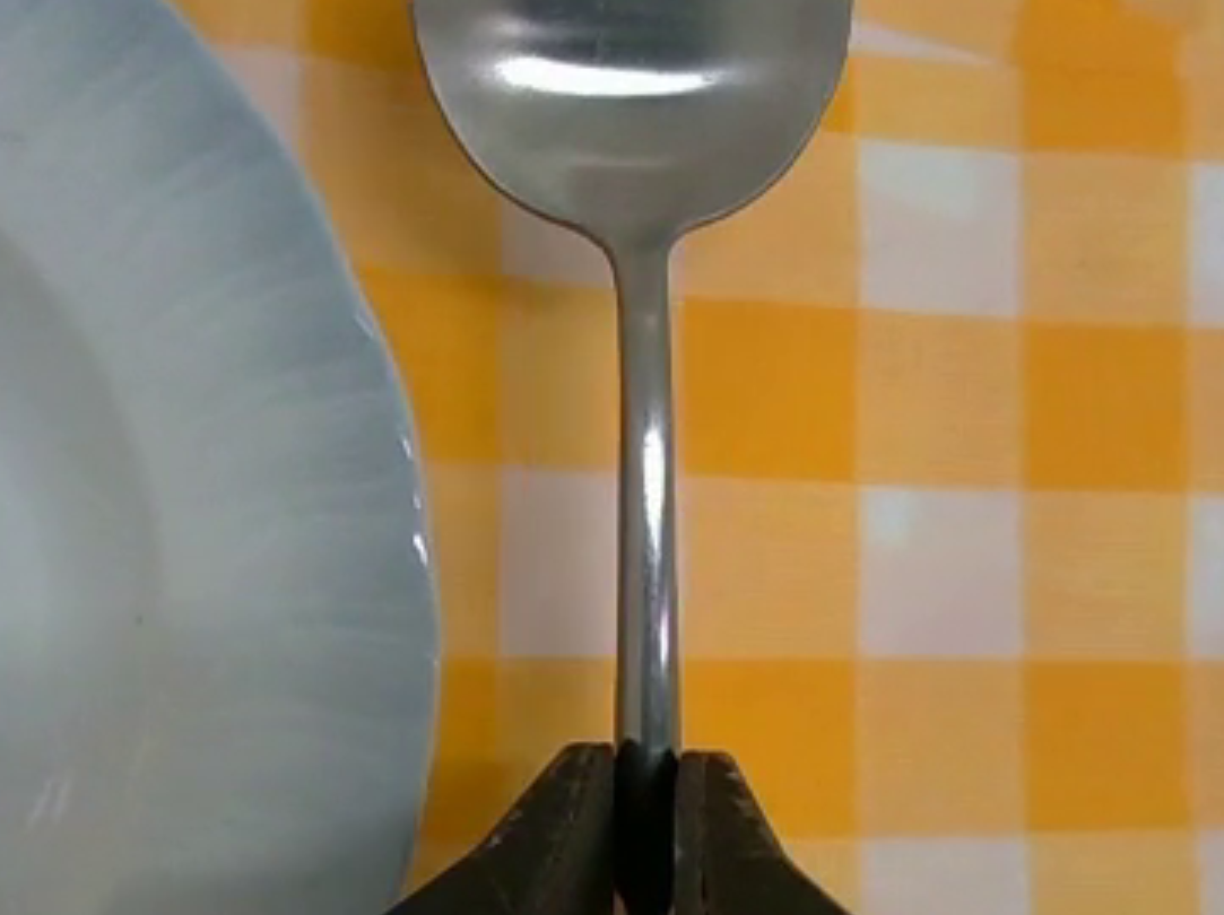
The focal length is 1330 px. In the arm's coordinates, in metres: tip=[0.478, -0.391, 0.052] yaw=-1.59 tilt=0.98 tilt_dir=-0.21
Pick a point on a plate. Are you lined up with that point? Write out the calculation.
Plate: at (28, 584)
Spot straight below the gripper: (615, 753)
Gap right in the picture ≈ -0.071 m
Gap up in the picture ≈ 0.021 m
Picture right, in the arm's axes = (cos(yaw), sin(yaw)) = (cos(-1.59), sin(-1.59)) = (-0.019, -1.000)
Picture up, in the arm's axes = (-sin(yaw), cos(yaw)) = (1.000, -0.019)
Move = gap right × picture right + gap up × picture up = -0.071 × (-0.019, -1.000) + 0.021 × (1.000, -0.019) = (0.022, 0.071) m
Goal = tip + move = (0.478, -0.391) + (0.022, 0.071) = (0.500, -0.320) m
Distance to move = √(0.022² + 0.071²) = 0.074 m
Lined up (within 0.02 m)? 0.074 ≥ 0.02, so no
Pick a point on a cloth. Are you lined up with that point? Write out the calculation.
Cloth: at (1076, 360)
Spot straight below the gripper: (615, 753)
Gap right in the picture ≈ 0.069 m
Gap up in the picture ≈ 0.057 m
Picture right, in the arm's axes = (cos(yaw), sin(yaw)) = (cos(-1.59), sin(-1.59)) = (-0.019, -1.000)
Picture up, in the arm's axes = (-sin(yaw), cos(yaw)) = (1.000, -0.019)
Move = gap right × picture right + gap up × picture up = 0.069 × (-0.019, -1.000) + 0.057 × (1.000, -0.019) = (0.056, -0.070) m
Goal = tip + move = (0.478, -0.391) + (0.056, -0.070) = (0.534, -0.461) m
Distance to move = √(0.056² + (-0.070)²) = 0.090 m
Lined up (within 0.02 m)? 0.090 ≥ 0.02, so no
